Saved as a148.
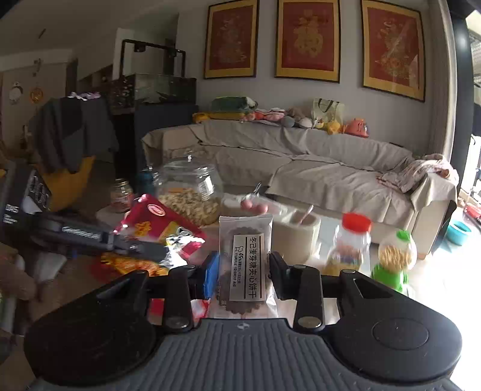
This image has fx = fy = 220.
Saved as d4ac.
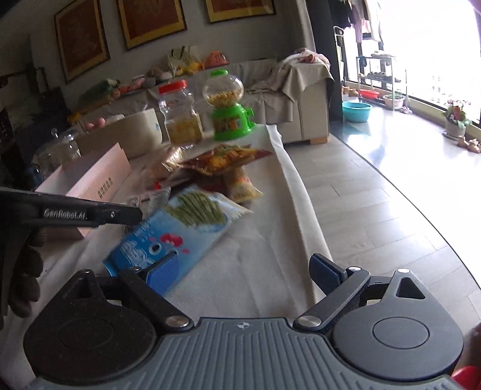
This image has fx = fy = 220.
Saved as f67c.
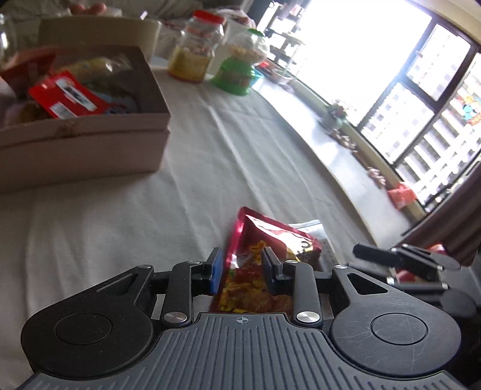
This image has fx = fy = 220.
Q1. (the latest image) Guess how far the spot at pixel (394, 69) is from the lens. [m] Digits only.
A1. 1.9

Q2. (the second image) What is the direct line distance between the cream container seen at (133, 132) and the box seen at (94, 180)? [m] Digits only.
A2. 0.2

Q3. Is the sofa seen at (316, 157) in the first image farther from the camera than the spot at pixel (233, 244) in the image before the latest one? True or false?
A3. True.

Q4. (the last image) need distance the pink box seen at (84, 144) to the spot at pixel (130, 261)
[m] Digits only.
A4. 0.1

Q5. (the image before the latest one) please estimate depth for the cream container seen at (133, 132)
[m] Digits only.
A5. 0.5

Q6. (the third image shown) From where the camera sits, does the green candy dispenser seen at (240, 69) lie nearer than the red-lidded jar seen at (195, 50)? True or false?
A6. False.

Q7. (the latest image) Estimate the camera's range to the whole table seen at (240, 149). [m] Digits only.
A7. 0.3

